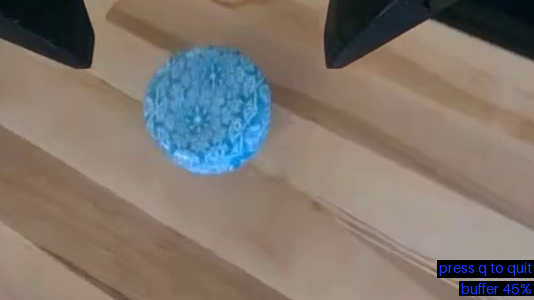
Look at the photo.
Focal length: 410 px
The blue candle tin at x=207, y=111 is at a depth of twenty centimetres.
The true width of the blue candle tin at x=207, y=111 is six centimetres.
